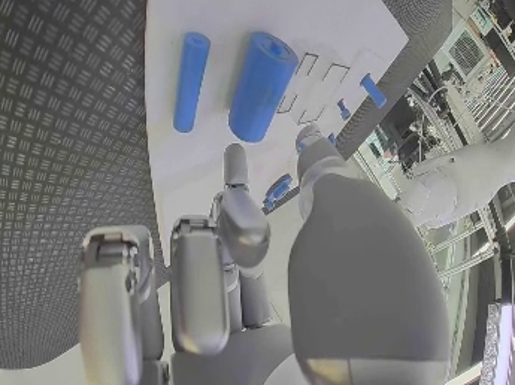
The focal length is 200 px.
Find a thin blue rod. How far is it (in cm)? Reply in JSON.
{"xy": [191, 81], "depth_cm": 9.6}
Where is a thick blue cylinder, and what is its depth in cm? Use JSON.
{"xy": [261, 84], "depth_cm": 12.2}
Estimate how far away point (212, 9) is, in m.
0.086
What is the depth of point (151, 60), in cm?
8.6
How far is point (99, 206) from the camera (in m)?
0.131
